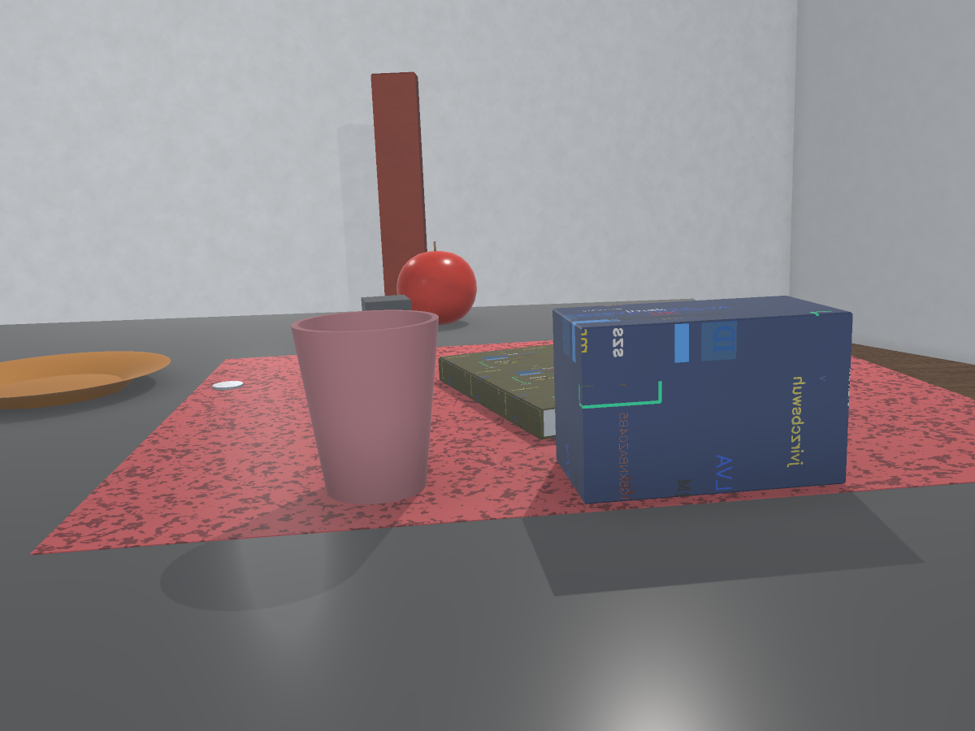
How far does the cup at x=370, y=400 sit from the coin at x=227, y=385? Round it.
0.31 metres
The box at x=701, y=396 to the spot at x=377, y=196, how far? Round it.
3.05 metres
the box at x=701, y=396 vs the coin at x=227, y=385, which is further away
the coin
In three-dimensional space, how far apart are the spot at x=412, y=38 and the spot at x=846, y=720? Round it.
3.34 metres
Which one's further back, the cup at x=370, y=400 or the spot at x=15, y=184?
the spot at x=15, y=184
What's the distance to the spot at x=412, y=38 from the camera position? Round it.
3.28 metres
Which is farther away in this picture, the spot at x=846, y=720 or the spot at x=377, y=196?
the spot at x=377, y=196
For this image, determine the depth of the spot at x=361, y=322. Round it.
0.43 metres
